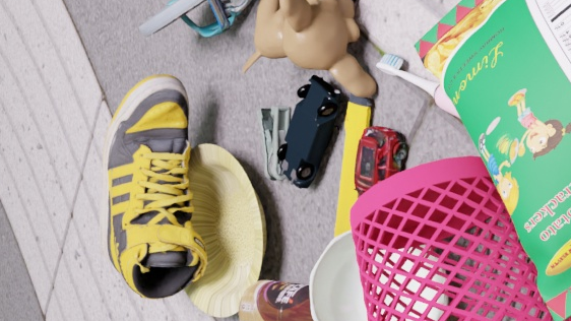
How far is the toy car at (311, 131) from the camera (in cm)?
89.0
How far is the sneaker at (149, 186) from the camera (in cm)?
97.6
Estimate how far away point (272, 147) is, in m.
0.936
